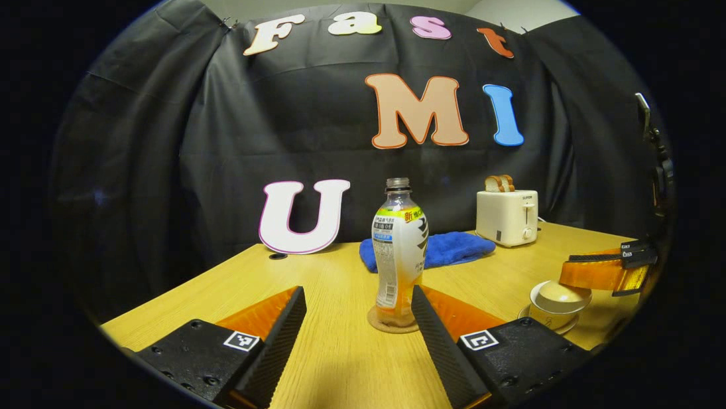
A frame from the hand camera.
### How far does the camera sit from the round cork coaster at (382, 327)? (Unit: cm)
about 23 cm

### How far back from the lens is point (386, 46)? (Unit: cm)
about 66 cm

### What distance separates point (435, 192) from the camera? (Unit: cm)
about 72 cm

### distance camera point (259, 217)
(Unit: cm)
about 68 cm

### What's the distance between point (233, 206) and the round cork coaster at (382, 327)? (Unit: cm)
about 67 cm

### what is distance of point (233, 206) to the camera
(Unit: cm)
about 66 cm

